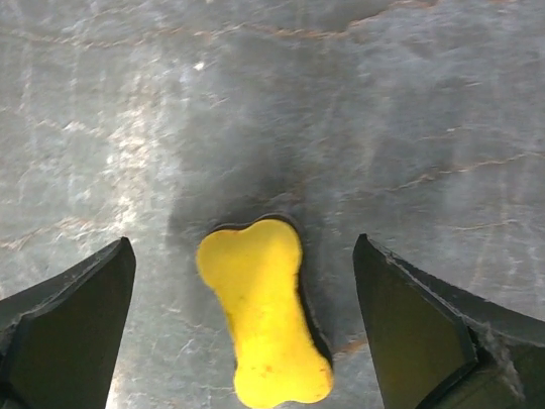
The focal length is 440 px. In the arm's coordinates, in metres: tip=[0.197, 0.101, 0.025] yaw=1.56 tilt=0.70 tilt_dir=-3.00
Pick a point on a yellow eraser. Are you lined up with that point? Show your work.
Yellow eraser: at (248, 258)
Spot straight below the gripper: (243, 248)
Error right in the picture ≈ 0.002 m
Error up in the picture ≈ -0.004 m
Picture right, in the arm's axes = (cos(yaw), sin(yaw)) = (cos(1.56), sin(1.56)) = (0.011, 1.000)
Picture up, in the arm's axes = (-sin(yaw), cos(yaw)) = (-1.000, 0.011)
Move = error right × picture right + error up × picture up = 0.002 × (0.011, 1.000) + (-0.004) × (-1.000, 0.011) = (0.004, 0.002) m
New position = tip + move = (0.197, 0.101) + (0.004, 0.002) = (0.201, 0.103) m
Distance to move = √(0.004² + 0.002²) = 0.004 m
Lined up (within 0.02 m)? 0.004 < 0.02, so yes
